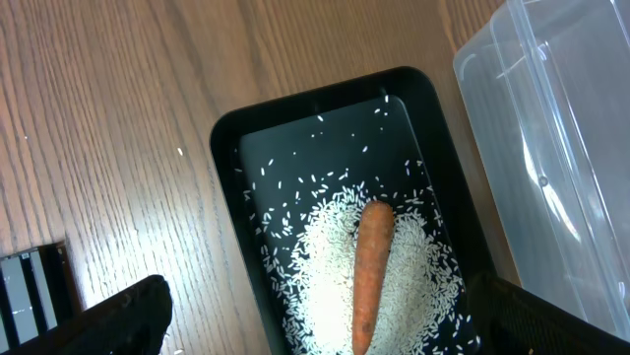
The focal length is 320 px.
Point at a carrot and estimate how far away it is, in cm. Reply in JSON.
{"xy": [377, 217], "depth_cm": 25.9}
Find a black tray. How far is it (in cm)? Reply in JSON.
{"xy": [274, 128], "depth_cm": 28.1}
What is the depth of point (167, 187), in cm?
26.8
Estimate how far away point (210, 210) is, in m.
0.270
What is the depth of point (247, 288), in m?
0.269
